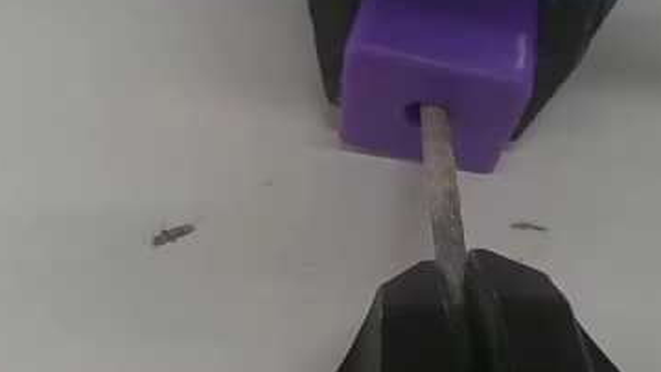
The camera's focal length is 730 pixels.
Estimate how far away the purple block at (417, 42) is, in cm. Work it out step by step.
True size ~ 2.8 cm
Edges: (353, 30), (534, 66)
Size in the image = sqrt((534 - 353)**2 + (66 - 30)**2) = 185 px
Distance from the camera = focal length * true size / size in the image = 730 * 2.8 / 185 = 11.0 cm
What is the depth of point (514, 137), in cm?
13.3
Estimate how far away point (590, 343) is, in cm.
7.4
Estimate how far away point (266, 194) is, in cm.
12.8
